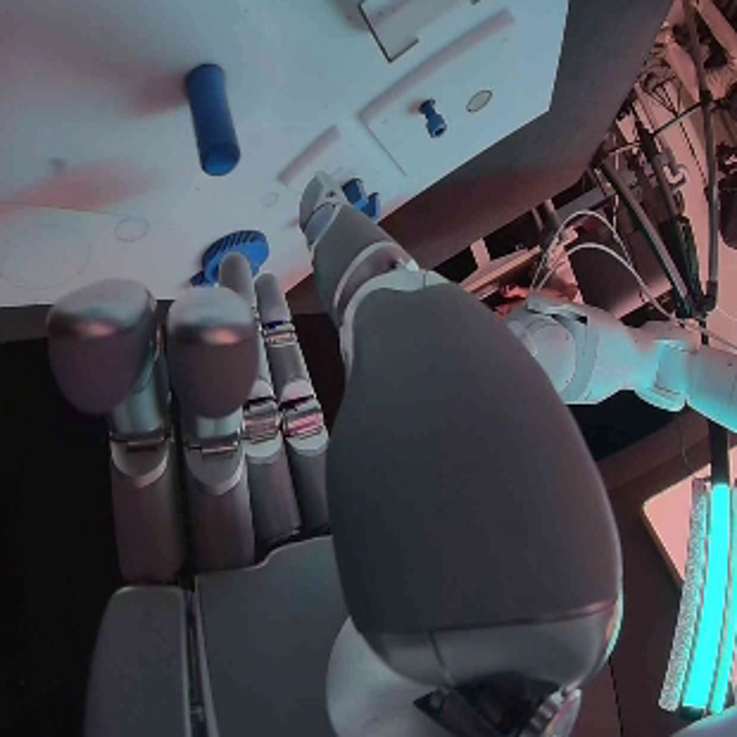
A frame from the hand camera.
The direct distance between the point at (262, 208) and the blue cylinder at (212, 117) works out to 0.13 metres.
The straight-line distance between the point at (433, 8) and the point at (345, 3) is 0.04 metres.
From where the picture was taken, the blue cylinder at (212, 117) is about 0.10 metres away.
